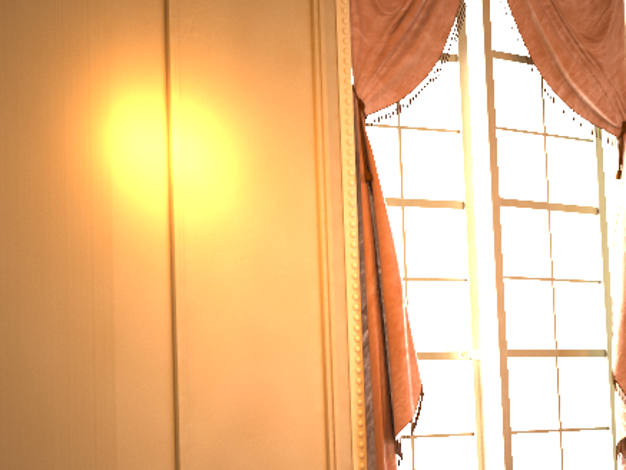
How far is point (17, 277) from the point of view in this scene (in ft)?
12.1

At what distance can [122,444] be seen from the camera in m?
3.94

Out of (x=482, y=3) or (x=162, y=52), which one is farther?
(x=482, y=3)

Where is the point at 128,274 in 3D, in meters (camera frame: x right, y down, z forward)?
(-0.58, 0.13, 4.05)

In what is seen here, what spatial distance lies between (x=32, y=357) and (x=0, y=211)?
425mm

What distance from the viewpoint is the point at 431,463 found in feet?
16.4

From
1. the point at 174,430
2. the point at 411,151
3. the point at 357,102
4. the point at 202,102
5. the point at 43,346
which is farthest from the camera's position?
the point at 411,151

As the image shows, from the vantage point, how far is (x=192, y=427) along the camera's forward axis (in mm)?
4164

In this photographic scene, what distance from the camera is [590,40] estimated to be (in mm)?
5317

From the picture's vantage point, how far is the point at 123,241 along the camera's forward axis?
4051 millimetres

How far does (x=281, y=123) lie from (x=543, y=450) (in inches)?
68.2

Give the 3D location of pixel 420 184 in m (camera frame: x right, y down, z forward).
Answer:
(0.44, -0.21, 5.18)

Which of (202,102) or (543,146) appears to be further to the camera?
(543,146)

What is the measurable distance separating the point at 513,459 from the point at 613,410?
1.94 ft

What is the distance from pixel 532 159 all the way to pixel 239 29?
4.78 ft

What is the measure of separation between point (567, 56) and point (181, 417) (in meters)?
2.29

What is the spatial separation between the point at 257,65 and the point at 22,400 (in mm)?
1557

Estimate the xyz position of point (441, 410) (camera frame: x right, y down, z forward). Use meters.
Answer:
(0.52, 0.71, 5.06)

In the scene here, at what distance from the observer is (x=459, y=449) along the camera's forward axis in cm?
506

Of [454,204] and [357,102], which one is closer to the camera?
[357,102]

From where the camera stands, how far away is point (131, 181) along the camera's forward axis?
4.11 metres

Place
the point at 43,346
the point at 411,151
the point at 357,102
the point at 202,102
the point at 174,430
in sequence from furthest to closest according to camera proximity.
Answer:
1. the point at 411,151
2. the point at 357,102
3. the point at 202,102
4. the point at 174,430
5. the point at 43,346

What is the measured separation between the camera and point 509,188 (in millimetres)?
5227
